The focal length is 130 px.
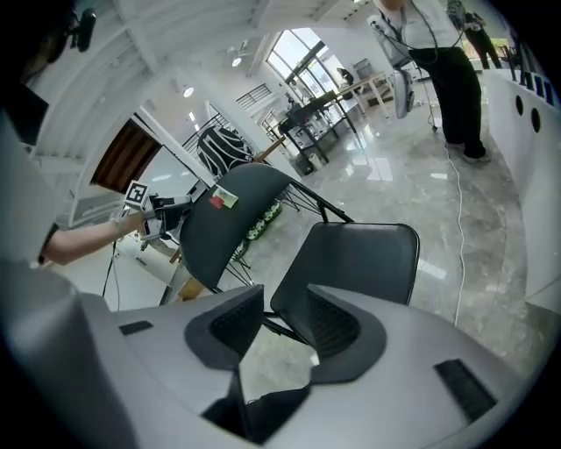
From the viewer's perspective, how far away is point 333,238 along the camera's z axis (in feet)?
1.48

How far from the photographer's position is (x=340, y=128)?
2.33 m

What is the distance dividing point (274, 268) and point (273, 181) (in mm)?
921

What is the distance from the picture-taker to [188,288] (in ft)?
5.92

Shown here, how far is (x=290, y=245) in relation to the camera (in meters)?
1.25

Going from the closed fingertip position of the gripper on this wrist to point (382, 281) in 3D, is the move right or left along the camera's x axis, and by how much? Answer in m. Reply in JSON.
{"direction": "right", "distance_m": 0.251}

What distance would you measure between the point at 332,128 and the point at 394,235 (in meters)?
2.26

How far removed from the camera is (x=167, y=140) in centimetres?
142.4

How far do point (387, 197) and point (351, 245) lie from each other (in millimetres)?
771

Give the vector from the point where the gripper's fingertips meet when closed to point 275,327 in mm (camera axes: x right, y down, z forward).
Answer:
(-8, 259, 222)

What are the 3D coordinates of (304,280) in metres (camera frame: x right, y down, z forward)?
(0.080, 0.198, 0.420)

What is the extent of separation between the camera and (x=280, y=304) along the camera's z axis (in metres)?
0.42

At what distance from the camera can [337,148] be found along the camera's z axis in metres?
1.98

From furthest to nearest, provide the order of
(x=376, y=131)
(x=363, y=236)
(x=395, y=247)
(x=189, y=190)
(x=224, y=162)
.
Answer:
(x=189, y=190), (x=376, y=131), (x=224, y=162), (x=363, y=236), (x=395, y=247)

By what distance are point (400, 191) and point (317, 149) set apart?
4.396ft

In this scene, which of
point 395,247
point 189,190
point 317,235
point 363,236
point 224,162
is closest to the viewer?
point 395,247

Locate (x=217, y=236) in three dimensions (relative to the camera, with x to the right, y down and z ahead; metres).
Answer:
(-0.188, 0.045, 0.374)

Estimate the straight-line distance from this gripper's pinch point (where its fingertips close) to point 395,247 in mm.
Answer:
350

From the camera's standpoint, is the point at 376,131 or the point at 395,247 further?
the point at 376,131

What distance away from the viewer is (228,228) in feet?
1.27

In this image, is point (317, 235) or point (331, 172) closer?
point (317, 235)

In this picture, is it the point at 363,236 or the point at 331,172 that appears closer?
the point at 363,236

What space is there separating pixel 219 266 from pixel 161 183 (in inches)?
96.89

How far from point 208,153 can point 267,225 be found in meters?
1.18

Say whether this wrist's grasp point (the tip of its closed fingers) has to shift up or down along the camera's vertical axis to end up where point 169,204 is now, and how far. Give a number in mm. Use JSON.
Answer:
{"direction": "up", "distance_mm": 100}

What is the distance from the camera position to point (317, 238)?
0.51m

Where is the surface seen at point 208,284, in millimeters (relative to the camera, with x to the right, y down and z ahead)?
(-204, 178, 326)
